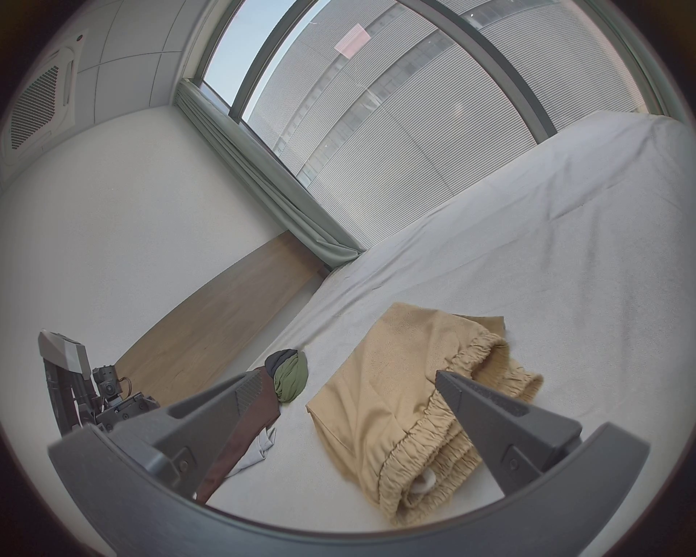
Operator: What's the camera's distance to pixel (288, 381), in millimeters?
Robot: Approximately 404 millimeters
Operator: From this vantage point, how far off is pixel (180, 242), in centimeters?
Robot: Approximately 86.7 centimeters
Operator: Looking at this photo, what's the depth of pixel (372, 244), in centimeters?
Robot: Approximately 132.6 centimeters
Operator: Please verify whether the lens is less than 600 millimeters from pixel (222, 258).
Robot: No
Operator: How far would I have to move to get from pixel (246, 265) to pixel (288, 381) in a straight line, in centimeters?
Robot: Approximately 87.1 centimeters
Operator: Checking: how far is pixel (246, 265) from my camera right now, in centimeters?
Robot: Approximately 106.1 centimeters
